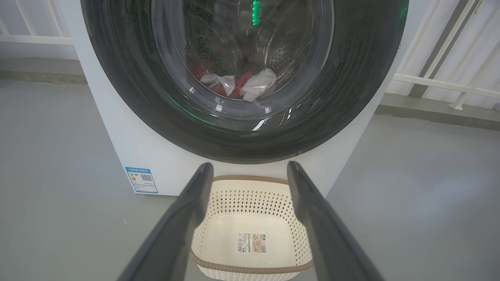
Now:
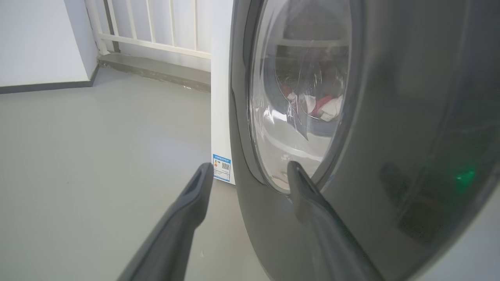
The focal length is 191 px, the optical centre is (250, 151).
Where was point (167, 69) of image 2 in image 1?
[61, 67]
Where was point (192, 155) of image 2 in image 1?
[108, 170]
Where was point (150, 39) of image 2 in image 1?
[27, 32]
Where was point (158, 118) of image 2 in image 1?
[58, 132]
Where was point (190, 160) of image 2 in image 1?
[106, 178]
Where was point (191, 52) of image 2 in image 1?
hidden
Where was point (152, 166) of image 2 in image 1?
[53, 198]
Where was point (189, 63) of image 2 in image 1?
hidden
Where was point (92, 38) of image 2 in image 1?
out of view
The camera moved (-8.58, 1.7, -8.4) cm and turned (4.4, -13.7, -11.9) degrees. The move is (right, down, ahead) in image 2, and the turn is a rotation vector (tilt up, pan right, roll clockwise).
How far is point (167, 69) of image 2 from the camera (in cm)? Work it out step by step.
Match in image 1: (61, 67)
Lens distortion: too large to triangulate
Depth ≈ 138.7 cm
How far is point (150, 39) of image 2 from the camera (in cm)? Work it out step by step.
Match in image 1: (27, 32)
Lens distortion: too large to triangulate
Depth ≈ 132.0 cm
